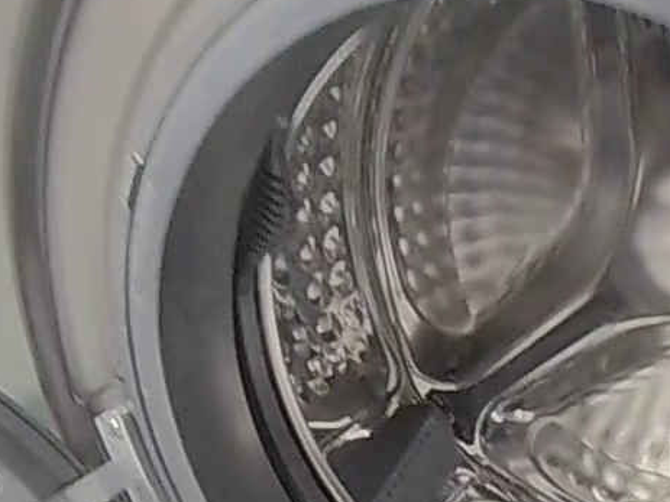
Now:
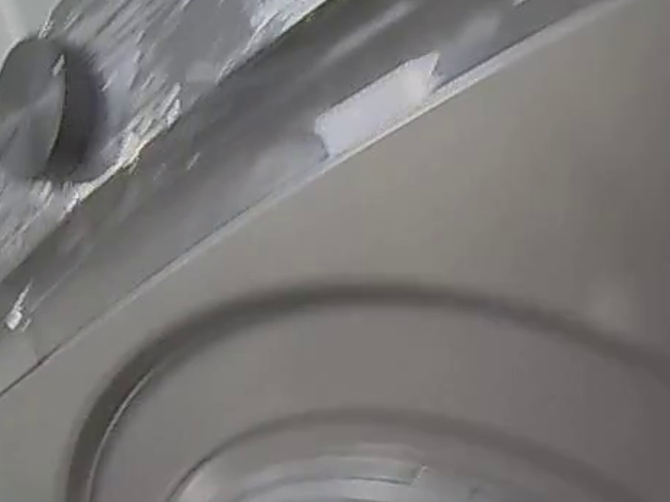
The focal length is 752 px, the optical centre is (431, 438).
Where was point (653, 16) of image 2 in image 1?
out of view
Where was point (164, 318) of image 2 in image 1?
out of view
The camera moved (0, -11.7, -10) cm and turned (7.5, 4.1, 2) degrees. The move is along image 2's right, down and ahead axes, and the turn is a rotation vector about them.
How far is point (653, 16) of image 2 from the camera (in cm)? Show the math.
Match in image 1: out of view, so can't triangulate
Depth: about 16.9 cm
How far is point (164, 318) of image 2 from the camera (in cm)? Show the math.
Match in image 1: out of view, so can't triangulate
Depth: about 28.0 cm
